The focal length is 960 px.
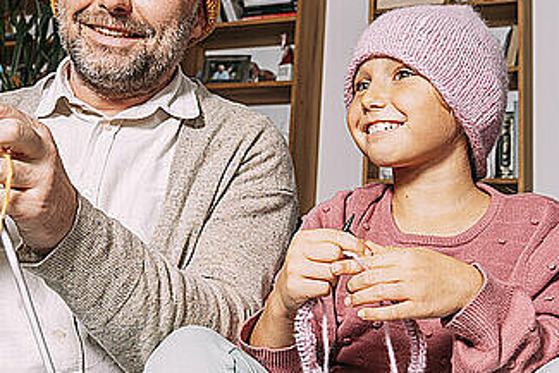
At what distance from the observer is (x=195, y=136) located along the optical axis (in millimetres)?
1423

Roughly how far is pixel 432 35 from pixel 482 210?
244mm

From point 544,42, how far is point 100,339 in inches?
124

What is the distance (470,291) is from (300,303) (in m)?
0.18

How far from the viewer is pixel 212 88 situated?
13.8ft

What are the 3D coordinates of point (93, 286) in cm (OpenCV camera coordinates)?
(-21, 11, 109)

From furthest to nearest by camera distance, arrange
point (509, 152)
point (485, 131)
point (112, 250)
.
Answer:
point (509, 152)
point (485, 131)
point (112, 250)

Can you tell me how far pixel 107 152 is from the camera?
1397 millimetres

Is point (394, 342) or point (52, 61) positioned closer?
point (394, 342)

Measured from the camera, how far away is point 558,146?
12.4ft

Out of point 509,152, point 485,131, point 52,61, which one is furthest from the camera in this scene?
point 509,152

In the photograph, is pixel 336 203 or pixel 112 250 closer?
pixel 112 250

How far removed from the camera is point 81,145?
4.64 feet

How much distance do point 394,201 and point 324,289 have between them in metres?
0.38

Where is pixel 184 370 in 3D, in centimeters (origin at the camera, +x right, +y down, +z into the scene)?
(-9, 18, 94)

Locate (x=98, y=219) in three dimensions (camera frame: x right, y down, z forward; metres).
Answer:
(-0.21, 0.04, 1.10)

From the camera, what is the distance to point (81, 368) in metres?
1.25

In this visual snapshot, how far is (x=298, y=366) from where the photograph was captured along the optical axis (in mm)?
1126

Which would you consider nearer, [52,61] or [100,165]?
[100,165]

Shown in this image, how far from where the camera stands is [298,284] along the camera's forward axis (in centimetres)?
99

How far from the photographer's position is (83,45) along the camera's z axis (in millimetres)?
1445

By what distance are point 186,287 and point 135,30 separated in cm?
46

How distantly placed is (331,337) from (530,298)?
244 mm
